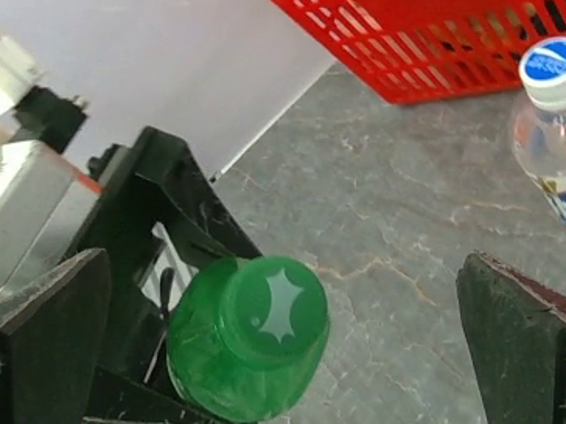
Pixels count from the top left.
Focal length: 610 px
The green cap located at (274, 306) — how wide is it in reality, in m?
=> Just about 0.030 meters.
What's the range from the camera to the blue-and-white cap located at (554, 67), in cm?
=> Somewhere near 28.0 centimeters.
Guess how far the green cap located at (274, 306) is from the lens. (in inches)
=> Roughly 6.7 inches from the viewpoint.
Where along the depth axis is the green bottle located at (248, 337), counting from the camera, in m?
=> It's about 0.168 meters away.
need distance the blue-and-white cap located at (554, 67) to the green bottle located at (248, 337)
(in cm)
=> 20.0 centimeters or so.
